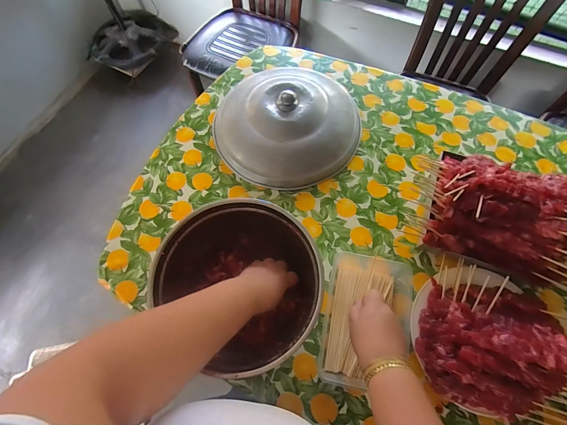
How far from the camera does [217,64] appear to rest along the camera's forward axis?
1228 millimetres

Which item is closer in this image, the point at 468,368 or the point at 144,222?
the point at 468,368

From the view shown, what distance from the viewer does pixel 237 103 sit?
70.6 centimetres

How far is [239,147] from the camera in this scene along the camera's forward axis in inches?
26.96

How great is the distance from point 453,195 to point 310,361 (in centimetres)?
40.8

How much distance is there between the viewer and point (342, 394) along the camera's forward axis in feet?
1.75

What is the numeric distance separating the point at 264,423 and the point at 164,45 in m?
1.98

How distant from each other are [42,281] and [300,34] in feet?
5.45

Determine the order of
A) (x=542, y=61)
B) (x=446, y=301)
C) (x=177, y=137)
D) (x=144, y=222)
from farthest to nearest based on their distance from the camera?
(x=542, y=61) → (x=177, y=137) → (x=144, y=222) → (x=446, y=301)

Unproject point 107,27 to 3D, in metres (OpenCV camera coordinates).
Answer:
(-1.014, -1.069, 1.688)

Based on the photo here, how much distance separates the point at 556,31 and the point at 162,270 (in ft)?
5.33

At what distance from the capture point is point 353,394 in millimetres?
527

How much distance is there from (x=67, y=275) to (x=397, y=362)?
5.010ft

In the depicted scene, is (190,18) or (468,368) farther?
(190,18)

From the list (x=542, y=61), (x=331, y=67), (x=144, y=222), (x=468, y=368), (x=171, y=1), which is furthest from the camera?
(x=171, y=1)

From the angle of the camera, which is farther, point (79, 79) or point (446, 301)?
point (79, 79)

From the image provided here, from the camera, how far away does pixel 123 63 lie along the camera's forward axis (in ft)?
5.29

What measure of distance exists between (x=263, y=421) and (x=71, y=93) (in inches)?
78.63

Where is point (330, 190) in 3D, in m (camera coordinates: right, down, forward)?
(0.110, -0.050, 0.680)

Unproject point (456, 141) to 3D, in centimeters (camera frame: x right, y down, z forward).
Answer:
(43.0, -17.7, 72.7)

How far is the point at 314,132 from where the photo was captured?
0.66 metres

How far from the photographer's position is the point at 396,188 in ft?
2.24

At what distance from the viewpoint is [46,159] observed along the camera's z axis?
1.49 meters
